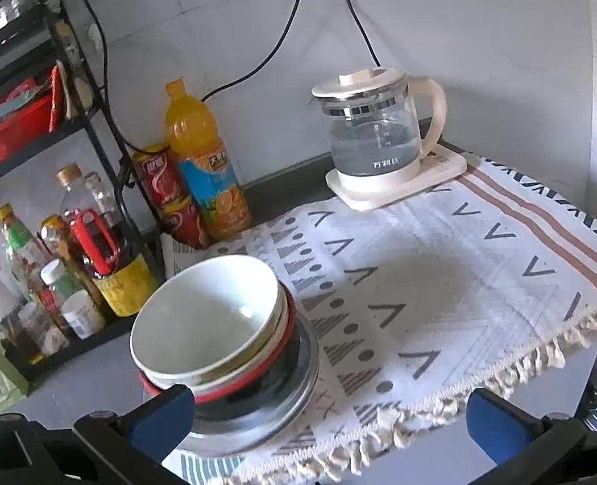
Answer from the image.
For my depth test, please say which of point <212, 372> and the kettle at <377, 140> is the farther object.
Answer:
The kettle at <377, 140>.
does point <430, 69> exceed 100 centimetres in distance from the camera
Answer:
No.
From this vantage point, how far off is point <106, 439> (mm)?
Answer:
74 millimetres.
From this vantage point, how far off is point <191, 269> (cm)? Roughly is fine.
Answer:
43 centimetres.
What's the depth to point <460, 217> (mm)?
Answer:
577 millimetres.
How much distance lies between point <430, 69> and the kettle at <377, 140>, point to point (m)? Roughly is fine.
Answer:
0.28 metres.
